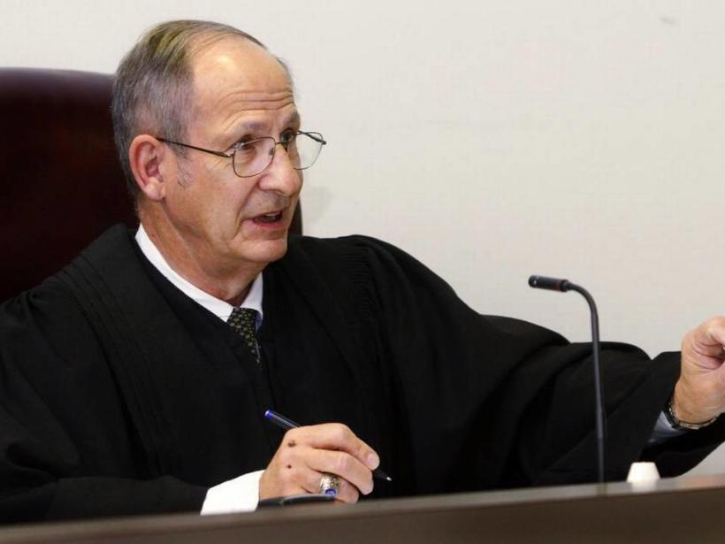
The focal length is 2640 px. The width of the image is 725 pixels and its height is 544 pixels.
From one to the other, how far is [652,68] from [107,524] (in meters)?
4.35

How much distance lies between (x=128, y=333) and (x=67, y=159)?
16.1 inches

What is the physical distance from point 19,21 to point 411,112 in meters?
1.01

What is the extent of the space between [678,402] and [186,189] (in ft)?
3.15

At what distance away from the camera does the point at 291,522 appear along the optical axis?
2080mm

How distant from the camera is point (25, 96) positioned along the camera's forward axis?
186 inches

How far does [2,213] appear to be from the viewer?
462 cm

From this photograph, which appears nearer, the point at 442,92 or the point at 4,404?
the point at 4,404

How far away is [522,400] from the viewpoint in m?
4.79

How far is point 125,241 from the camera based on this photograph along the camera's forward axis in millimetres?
4690

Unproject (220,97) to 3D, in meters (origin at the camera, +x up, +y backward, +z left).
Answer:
(0.30, -4.61, 0.25)

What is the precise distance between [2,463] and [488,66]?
2.32 meters

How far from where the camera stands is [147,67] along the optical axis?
15.4 feet

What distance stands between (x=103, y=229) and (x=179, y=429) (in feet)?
1.91

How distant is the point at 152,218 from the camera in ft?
15.8

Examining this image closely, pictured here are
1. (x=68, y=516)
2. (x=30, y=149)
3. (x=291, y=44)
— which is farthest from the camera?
(x=291, y=44)

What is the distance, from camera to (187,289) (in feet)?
15.5

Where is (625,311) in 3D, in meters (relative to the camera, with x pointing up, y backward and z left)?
(-0.09, -6.28, -0.63)

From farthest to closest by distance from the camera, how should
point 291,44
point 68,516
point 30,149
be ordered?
point 291,44, point 30,149, point 68,516

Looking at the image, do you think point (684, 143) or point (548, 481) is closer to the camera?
point (548, 481)

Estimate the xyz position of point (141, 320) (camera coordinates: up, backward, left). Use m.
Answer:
(-0.08, -4.55, 0.38)

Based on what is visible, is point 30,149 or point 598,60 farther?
point 598,60

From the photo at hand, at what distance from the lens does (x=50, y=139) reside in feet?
15.5
